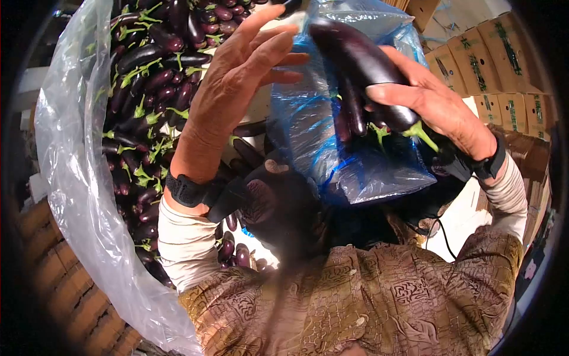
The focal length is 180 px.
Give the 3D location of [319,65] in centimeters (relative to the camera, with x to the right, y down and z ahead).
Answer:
(6.5, -19.8, 31.0)

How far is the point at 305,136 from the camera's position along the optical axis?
1.077 ft

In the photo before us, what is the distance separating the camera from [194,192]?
18.0cm

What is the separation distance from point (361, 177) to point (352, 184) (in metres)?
0.04

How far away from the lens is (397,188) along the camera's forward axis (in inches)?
10.14

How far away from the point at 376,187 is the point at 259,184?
0.601 feet

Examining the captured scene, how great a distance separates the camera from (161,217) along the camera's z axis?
7.54 inches

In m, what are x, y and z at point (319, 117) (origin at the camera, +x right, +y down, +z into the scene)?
(0.062, -0.092, 0.320)

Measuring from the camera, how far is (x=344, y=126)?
42.6cm

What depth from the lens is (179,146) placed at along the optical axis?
162 mm

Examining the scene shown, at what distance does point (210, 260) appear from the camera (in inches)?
9.06

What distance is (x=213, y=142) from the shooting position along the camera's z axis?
0.560 feet

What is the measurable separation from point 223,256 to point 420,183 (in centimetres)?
80.7

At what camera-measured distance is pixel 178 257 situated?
0.646 feet

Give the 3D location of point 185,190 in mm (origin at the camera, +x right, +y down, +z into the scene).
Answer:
(-108, 24, 175)

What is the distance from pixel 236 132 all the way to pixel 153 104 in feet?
1.16
